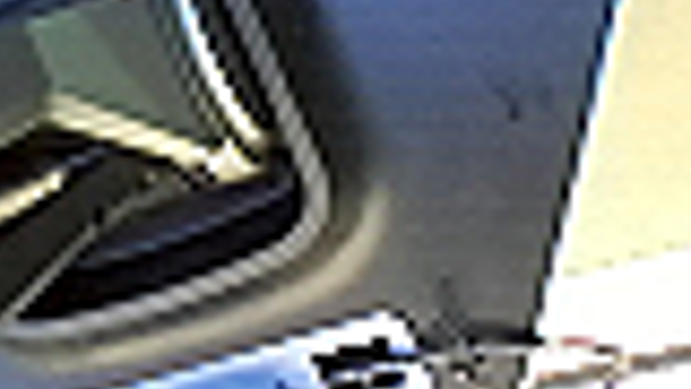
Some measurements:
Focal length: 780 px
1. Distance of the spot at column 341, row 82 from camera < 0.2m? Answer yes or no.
No.
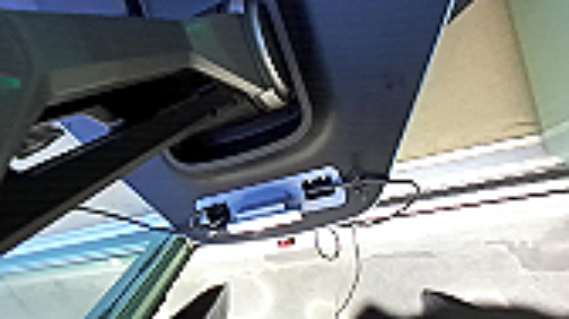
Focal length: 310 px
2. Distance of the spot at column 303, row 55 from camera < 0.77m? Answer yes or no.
Yes.
